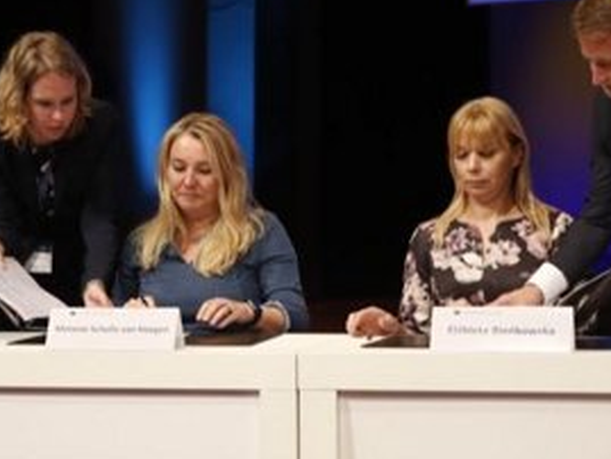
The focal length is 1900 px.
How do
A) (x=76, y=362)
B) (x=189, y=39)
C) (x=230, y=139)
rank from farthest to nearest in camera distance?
1. (x=189, y=39)
2. (x=230, y=139)
3. (x=76, y=362)

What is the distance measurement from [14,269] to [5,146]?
525 millimetres

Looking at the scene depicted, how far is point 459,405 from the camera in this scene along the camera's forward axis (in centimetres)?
297

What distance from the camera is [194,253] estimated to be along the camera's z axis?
372cm

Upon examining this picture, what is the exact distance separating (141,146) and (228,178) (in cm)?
304

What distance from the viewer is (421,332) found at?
3.41 meters

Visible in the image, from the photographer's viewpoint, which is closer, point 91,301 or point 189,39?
point 91,301

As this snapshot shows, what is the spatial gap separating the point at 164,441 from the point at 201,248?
72 centimetres

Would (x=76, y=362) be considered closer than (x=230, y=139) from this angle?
Yes

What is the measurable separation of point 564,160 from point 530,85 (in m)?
0.32

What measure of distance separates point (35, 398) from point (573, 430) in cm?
87

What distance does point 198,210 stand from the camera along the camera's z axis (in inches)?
147

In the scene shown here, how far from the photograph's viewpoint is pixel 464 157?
379cm

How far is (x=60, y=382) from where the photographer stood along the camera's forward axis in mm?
3070

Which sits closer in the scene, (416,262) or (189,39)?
(416,262)

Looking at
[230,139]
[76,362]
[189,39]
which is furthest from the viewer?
[189,39]

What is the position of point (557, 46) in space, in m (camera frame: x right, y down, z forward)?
(0.97, -0.70, 7.44)

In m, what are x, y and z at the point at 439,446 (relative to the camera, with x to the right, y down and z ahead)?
(0.21, 0.34, 2.98)

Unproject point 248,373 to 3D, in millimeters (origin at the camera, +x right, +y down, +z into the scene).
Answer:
(-90, 229, 3011)

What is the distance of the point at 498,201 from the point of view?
3.84m

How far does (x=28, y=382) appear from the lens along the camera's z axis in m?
3.08

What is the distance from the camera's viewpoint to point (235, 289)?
3.69 m

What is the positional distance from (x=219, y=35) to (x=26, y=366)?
4025 millimetres
